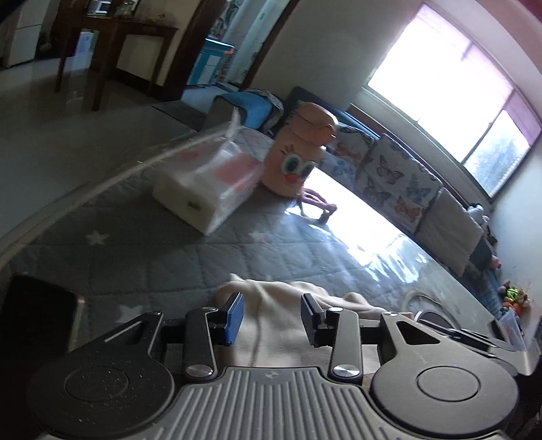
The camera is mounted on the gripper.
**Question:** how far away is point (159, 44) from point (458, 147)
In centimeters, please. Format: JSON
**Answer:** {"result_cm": 325.5}

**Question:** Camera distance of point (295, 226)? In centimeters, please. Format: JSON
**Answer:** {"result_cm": 37.4}

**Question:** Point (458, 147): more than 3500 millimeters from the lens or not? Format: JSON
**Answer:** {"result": false}

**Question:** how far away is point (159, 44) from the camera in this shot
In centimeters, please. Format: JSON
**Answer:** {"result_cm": 168.9}

